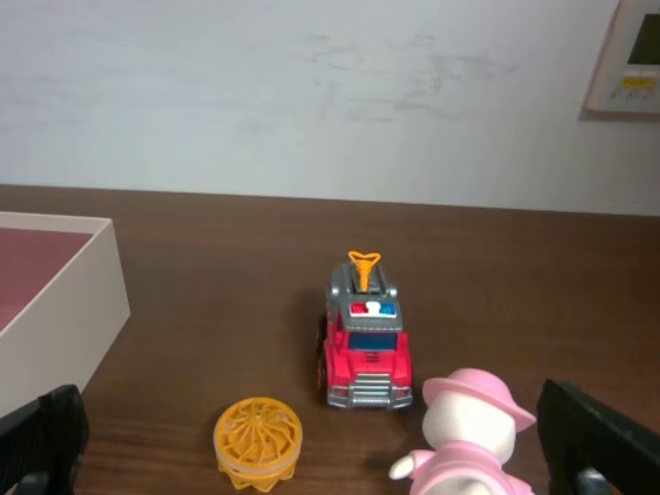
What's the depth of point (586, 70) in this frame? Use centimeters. 54.9cm
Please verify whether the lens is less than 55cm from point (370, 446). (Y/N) Y
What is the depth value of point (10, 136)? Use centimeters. 56.2cm
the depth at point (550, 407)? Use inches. 3.7in
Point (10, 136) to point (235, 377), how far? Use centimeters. 49.4cm
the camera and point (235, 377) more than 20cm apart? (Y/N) Y
